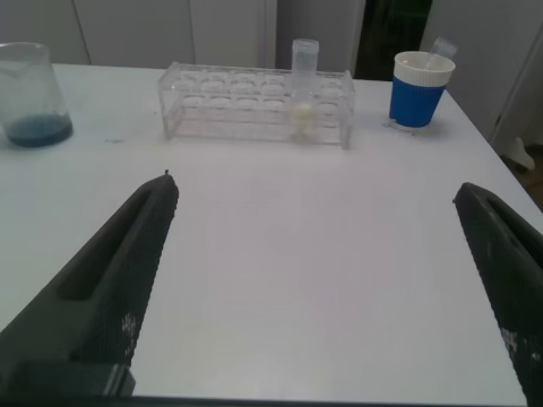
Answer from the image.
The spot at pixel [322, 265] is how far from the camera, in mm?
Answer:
319
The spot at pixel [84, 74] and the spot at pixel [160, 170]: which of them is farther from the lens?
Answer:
spot at pixel [84, 74]
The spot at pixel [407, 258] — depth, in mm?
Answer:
326
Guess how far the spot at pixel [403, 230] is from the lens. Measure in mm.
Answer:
353
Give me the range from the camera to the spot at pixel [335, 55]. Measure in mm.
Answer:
1196
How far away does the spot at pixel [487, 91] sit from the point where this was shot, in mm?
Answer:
1450
